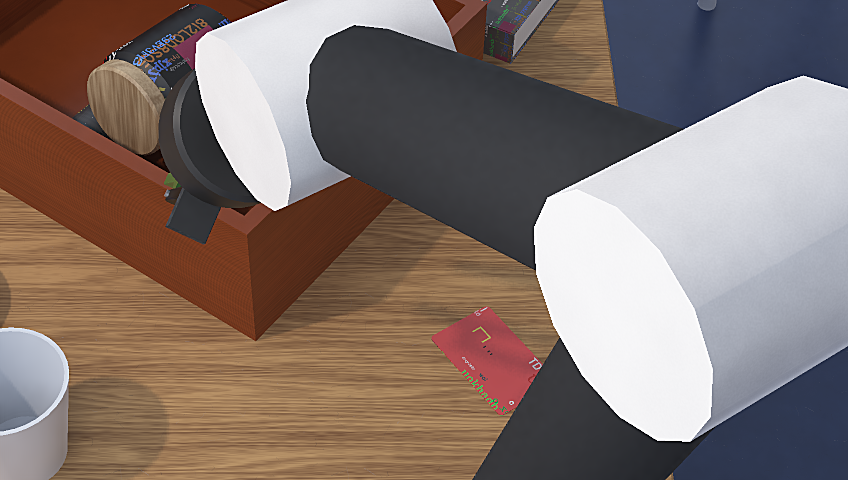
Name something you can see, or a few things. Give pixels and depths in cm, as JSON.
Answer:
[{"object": "card", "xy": [490, 358], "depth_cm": 112.4}]

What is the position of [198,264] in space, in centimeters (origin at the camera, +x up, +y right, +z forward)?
(-1.8, -16.3, 110.5)

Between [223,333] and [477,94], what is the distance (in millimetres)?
596

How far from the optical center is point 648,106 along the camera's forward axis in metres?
2.22

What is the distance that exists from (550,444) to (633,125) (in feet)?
0.46

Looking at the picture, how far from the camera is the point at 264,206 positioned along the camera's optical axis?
1.05 metres

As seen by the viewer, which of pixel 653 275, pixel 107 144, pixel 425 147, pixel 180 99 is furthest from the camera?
pixel 107 144

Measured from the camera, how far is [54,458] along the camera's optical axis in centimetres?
103.1

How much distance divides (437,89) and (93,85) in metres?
0.62

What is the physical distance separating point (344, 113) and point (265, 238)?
43.9 cm

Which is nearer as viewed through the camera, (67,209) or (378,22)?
(378,22)

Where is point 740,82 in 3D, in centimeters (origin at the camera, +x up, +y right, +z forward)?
(23.3, 46.7, 225.6)

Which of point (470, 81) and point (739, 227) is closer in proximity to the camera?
point (739, 227)

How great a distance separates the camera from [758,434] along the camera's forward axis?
1848 mm

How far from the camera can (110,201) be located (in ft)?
3.69

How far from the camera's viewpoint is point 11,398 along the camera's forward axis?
41.73 inches

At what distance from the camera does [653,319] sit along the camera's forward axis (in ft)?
1.50

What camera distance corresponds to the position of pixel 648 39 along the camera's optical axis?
2312mm
